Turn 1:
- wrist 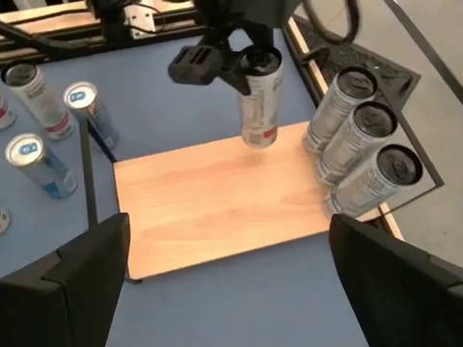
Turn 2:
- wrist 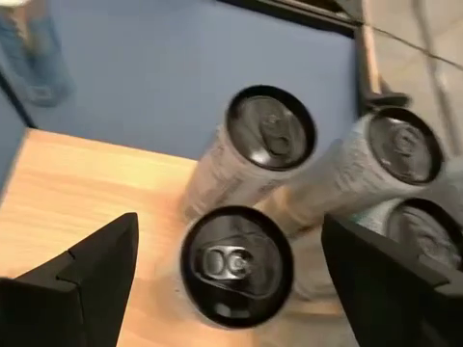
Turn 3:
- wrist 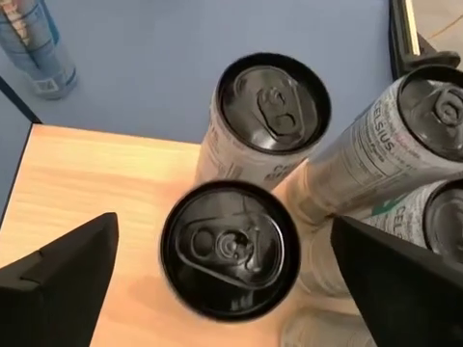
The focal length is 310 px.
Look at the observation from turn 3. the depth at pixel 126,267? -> Its depth is about 25.4 cm.
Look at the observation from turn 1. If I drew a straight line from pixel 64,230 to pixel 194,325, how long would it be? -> Approximately 26.1 cm.
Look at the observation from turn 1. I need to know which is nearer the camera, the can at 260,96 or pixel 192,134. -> The can at 260,96 is in front.
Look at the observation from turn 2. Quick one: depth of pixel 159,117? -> Depth: 37.8 cm.
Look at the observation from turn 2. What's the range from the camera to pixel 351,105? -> Pixel 351,105 sits about 48.1 cm away.
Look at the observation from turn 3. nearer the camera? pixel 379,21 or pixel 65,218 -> Pretty sure it's pixel 65,218.
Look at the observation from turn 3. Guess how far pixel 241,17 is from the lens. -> It's about 41.6 cm away.
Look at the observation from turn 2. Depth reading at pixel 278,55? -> Close to 47.6 cm.
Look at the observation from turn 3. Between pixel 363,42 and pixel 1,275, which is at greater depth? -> Pixel 363,42 is farther.
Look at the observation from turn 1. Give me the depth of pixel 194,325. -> Approximately 45.6 cm.
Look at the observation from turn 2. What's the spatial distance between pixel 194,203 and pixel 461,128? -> ~212.8 cm
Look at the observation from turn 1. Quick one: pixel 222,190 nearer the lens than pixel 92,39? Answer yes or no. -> Yes
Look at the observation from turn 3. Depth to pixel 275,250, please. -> The depth is 11.8 cm.
